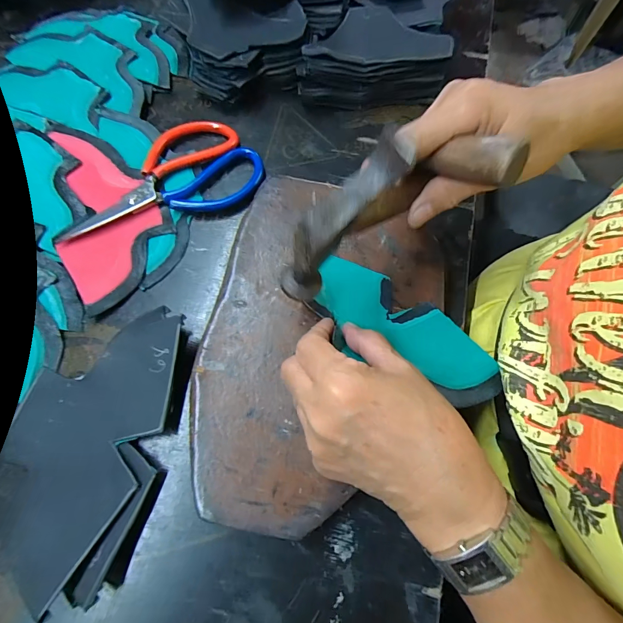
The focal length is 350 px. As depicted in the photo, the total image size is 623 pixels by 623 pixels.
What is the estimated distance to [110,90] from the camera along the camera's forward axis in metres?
0.361

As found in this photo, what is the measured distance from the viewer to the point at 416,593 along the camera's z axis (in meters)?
0.222

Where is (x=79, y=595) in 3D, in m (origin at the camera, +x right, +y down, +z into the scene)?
(-0.134, 0.164, 0.205)

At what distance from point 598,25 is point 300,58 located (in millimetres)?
1597

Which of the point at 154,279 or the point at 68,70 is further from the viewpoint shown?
the point at 68,70

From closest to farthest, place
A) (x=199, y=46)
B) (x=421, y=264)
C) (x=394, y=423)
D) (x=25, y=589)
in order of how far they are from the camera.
(x=394, y=423), (x=25, y=589), (x=421, y=264), (x=199, y=46)

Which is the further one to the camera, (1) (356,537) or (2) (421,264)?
(2) (421,264)

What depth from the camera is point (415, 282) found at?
283 millimetres

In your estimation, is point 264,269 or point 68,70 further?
point 68,70

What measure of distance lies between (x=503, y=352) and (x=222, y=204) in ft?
0.855

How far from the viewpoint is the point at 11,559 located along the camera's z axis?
213 mm

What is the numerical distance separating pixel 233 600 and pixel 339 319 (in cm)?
19.1

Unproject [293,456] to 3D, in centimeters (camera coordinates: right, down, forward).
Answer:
(-1.2, 9.5, 23.1)

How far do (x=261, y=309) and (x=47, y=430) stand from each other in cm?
16.3

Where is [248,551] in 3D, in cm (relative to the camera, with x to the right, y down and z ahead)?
(-4.1, 15.5, 22.9)

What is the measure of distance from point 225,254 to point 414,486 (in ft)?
0.758

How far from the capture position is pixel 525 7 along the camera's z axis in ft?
4.766

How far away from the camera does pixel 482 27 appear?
1.389 feet

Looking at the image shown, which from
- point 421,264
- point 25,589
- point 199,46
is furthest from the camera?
point 199,46

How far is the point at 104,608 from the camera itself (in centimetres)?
21.5

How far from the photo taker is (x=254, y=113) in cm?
38.0

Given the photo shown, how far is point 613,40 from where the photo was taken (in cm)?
141.5

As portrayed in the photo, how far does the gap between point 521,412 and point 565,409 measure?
31 millimetres
